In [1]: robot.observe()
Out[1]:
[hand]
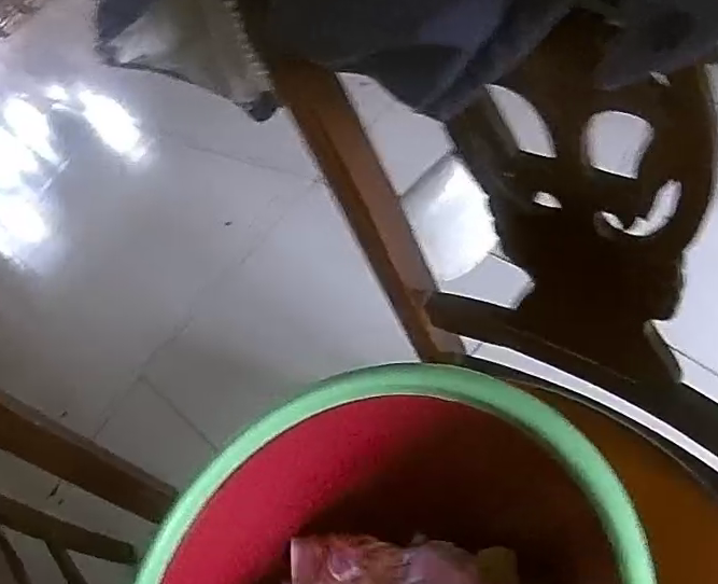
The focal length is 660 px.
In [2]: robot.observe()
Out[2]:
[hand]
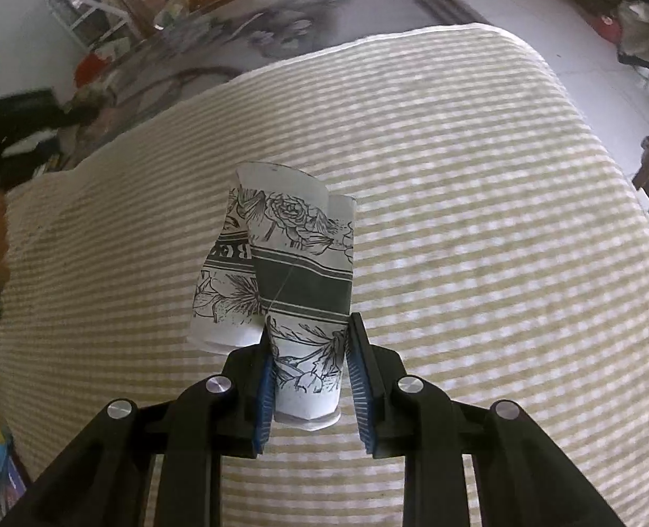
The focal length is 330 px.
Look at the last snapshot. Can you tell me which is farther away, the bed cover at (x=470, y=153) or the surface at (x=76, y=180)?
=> the surface at (x=76, y=180)
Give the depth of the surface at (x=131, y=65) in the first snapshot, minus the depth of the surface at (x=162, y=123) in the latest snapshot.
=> 20cm
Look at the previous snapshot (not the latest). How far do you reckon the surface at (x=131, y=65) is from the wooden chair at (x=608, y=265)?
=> ~39cm
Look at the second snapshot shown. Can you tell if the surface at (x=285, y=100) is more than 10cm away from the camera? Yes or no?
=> yes
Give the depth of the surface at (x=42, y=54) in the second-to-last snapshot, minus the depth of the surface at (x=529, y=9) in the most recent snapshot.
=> 205cm
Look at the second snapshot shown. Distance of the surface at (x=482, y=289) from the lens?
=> ~16cm
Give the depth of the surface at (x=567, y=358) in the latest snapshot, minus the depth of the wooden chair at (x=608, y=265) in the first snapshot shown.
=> -24cm
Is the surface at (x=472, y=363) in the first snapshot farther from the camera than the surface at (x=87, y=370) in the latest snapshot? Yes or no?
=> yes
